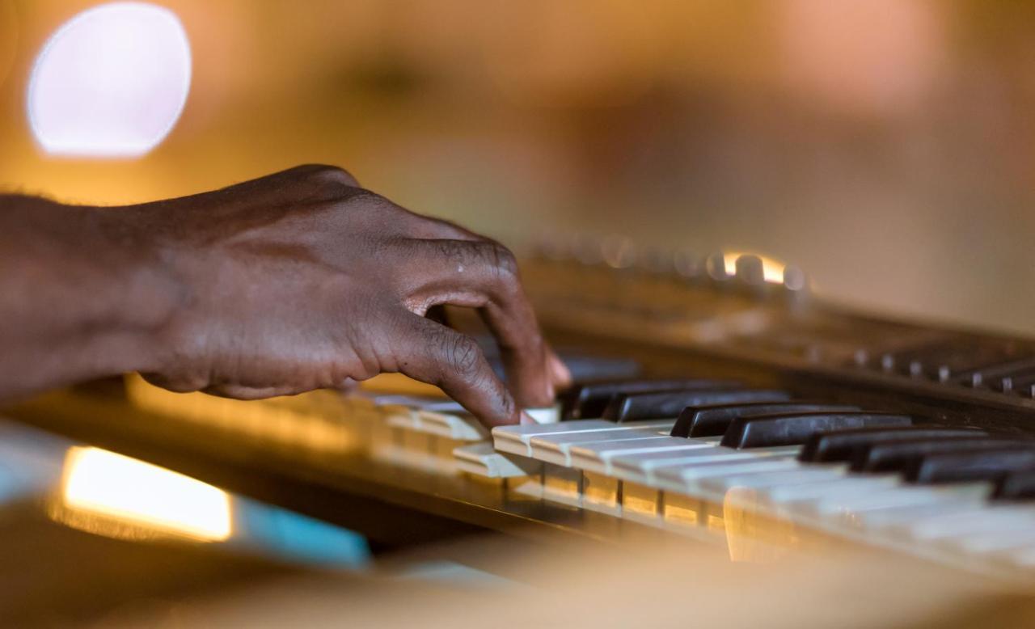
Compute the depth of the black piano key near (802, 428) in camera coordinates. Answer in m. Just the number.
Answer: 0.642
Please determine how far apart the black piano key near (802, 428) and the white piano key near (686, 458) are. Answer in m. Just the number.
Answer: 0.060
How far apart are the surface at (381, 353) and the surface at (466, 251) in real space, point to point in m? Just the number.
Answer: 0.066
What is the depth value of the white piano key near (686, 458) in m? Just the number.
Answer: 0.609
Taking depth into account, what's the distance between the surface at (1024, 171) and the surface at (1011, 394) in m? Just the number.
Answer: 0.272
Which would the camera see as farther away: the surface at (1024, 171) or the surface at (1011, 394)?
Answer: surface at (1024, 171)
